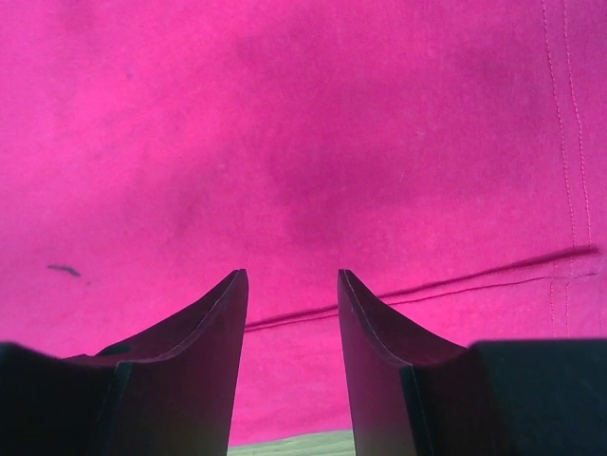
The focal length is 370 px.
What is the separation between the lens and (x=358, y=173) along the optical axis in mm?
170

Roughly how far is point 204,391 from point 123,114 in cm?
13.6

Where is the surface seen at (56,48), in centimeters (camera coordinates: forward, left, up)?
(16.0, 10.9, 7.9)

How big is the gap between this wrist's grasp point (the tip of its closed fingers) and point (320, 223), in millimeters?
44

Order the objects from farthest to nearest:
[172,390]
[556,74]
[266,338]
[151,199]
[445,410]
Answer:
1. [266,338]
2. [151,199]
3. [556,74]
4. [172,390]
5. [445,410]

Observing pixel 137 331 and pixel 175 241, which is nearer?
pixel 175 241

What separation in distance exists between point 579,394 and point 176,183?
180 millimetres

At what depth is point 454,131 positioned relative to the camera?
0.157 metres

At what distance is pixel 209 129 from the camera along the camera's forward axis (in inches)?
6.66

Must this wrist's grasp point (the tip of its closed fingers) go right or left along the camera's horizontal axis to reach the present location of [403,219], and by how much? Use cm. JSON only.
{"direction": "right", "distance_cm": 5.3}

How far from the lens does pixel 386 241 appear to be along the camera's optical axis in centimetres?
18.5

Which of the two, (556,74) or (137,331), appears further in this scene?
(137,331)

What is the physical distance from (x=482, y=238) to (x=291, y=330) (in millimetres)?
115

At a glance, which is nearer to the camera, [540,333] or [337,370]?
[540,333]

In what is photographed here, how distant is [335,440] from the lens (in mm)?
264

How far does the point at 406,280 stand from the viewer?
0.193 m

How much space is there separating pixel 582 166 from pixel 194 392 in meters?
0.172

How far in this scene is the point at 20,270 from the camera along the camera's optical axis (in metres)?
0.223

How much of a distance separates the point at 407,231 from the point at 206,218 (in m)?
0.101

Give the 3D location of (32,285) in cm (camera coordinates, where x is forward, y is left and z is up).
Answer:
(22.7, 16.9, -3.4)

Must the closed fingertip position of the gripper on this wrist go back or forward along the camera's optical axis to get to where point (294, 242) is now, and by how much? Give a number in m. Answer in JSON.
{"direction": "forward", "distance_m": 0.042}

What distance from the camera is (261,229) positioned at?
0.624 ft

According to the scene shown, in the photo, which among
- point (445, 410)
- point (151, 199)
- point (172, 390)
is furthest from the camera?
point (151, 199)

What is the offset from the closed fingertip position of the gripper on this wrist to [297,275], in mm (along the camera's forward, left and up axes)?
(51, -1, -5)

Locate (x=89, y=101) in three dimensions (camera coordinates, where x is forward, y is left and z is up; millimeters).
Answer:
(170, 100, 59)

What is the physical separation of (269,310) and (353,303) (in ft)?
0.374

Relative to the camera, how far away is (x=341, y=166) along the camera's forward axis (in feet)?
0.557
